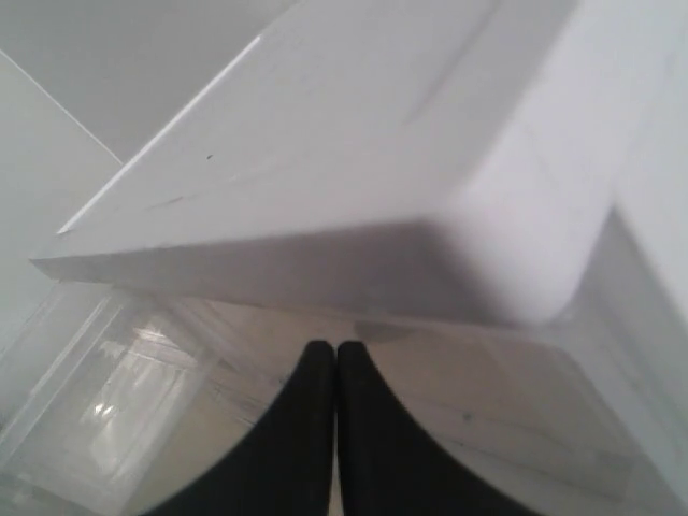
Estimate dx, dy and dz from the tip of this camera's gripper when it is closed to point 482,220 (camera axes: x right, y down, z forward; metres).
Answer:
(0.017, -0.034, -0.056)

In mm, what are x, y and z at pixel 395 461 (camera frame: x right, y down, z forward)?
(7, 30, 71)

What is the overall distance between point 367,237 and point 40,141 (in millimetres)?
966

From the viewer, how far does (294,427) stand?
0.080m

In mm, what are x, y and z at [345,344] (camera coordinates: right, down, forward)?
(1, 23, 112)

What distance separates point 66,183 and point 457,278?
969 millimetres

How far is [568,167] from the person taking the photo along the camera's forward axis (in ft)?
0.237

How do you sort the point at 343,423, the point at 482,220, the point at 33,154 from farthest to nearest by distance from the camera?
the point at 33,154 > the point at 343,423 > the point at 482,220

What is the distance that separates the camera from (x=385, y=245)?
0.239 ft

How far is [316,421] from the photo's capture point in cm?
8.2

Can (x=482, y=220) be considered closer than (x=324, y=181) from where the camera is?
Yes

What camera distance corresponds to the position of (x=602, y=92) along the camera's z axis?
78 millimetres

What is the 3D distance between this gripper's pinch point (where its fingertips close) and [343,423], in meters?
0.031

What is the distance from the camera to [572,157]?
2.87 inches

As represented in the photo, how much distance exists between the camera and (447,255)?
0.221ft

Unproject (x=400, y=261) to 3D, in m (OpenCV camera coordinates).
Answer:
(0.008, 0.004, 0.074)

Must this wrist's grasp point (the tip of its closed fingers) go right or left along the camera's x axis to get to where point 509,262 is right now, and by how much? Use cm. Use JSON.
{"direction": "right", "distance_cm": 2.2}

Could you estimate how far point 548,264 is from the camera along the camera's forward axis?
0.070 meters

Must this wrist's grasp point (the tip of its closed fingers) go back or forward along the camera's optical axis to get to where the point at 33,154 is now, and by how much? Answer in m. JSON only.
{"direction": "forward", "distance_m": 0.755}

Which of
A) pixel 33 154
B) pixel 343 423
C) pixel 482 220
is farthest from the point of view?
pixel 33 154

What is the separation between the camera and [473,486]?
0.065 m

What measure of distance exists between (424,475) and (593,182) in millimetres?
46

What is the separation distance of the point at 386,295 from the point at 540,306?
0.023 metres

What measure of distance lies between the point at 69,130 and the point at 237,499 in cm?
99.4

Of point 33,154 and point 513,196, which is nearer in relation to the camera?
point 513,196
